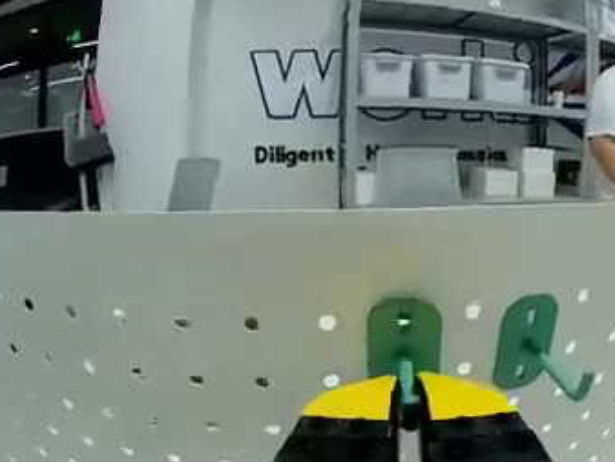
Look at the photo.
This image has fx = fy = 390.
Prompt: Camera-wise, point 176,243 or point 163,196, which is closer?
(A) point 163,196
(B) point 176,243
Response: B

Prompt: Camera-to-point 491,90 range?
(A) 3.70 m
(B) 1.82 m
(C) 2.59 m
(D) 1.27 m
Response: B

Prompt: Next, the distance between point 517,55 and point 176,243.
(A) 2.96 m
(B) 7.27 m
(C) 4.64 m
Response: A

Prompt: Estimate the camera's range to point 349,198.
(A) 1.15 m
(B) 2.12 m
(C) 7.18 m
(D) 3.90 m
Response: B

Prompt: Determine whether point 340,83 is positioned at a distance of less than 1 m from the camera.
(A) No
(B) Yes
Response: A

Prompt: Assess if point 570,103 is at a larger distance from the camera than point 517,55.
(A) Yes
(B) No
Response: B

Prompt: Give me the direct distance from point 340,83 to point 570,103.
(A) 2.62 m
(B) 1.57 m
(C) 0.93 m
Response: B

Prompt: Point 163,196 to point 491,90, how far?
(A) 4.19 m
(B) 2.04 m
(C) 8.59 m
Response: B

